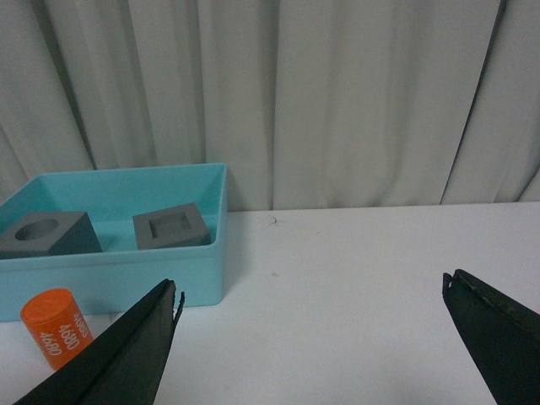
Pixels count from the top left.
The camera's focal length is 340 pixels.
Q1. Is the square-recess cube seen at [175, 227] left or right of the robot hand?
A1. left

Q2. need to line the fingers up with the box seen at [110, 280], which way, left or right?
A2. left

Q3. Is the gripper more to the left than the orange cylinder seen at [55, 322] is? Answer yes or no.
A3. no

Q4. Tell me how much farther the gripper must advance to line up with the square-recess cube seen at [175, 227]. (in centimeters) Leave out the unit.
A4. 31.1

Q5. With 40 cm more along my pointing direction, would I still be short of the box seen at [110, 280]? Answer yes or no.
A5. no

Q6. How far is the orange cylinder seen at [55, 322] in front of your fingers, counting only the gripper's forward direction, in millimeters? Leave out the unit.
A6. 149

